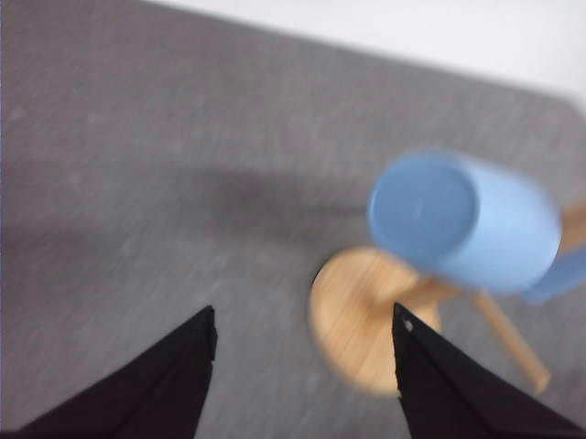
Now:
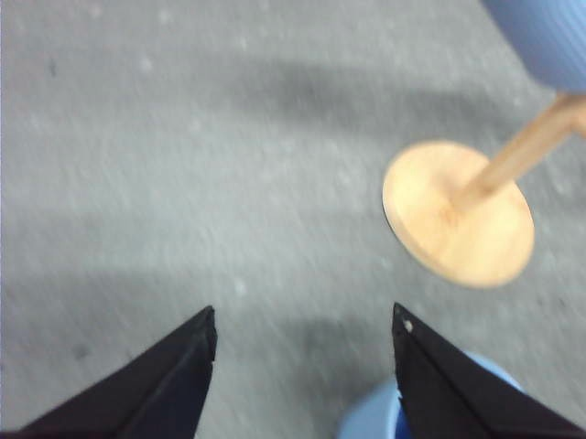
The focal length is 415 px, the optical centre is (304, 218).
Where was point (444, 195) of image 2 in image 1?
[365, 309]
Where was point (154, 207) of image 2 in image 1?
[79, 347]
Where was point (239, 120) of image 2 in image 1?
[172, 236]
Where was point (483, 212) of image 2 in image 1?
hidden
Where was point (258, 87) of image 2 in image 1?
[192, 197]
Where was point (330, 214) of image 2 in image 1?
[260, 335]
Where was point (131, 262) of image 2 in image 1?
hidden
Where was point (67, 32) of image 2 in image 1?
out of view
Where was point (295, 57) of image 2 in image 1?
[229, 161]
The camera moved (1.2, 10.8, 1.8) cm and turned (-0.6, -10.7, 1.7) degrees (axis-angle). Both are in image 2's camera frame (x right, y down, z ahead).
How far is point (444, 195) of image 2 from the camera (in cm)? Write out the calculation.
Match in image 1: (365, 309)
Lens distortion: small
Without the rotation = (365, 309) rotated by (0.6, 10.7, -1.7) degrees = (450, 306)
Parallax in y = 306 - 195 = 111 px
Pixels from centre = 306 - 218 = 88 px
Depth = (focal length * move down - pixels from centre * move ahead) / parallax = (415 * 10.8 - 88 * 1.8) / 111 = (4482 - 158.4) / 111 = 4323.6 / 111 = 39.0 cm
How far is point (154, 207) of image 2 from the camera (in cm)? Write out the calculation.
Match in image 1: (79, 347)
Lens distortion: small
Without the rotation = (79, 347) rotated by (0.6, 10.7, -1.7) degrees = (175, 338)
Parallax in y = 338 - 207 = 131 px
Pixels from centre = 338 - 218 = 120 px
Depth = (focal length * move down - pixels from centre * move ahead) / parallax = (415 * 10.8 - 120 * 1.8) / 131 = (4482 - 216) / 131 = 4266 / 131 = 32.6 cm
